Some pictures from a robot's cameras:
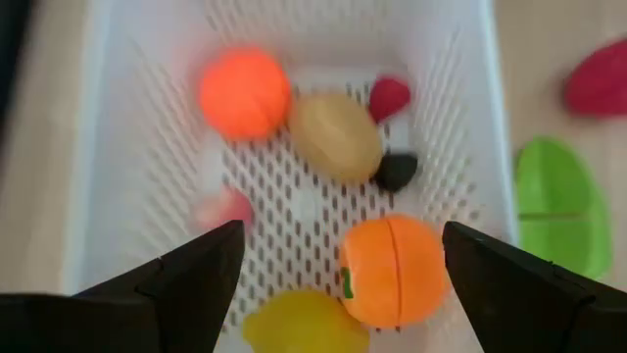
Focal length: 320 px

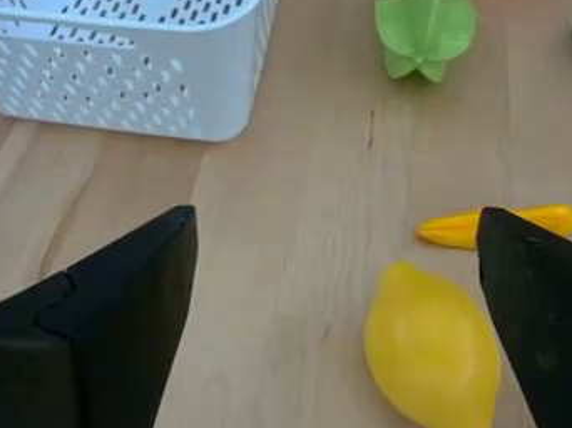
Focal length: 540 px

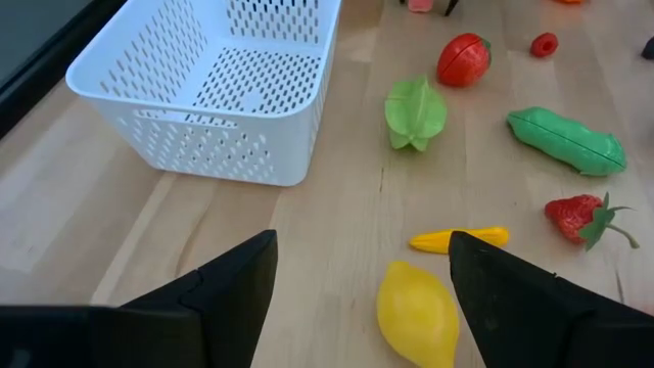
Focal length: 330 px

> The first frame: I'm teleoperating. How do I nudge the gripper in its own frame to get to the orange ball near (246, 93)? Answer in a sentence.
The move is 0.05 m to the left, 0.04 m up and 0.07 m forward.
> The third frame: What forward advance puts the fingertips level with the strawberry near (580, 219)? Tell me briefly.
About 0.10 m.
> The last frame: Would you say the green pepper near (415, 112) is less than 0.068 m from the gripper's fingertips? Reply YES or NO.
NO
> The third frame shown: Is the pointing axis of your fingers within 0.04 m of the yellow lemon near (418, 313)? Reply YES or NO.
NO
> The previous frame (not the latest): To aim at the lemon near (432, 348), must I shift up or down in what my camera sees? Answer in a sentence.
Camera frame says down.
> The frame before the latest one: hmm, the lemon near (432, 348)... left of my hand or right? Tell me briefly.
Going by the photo, right.
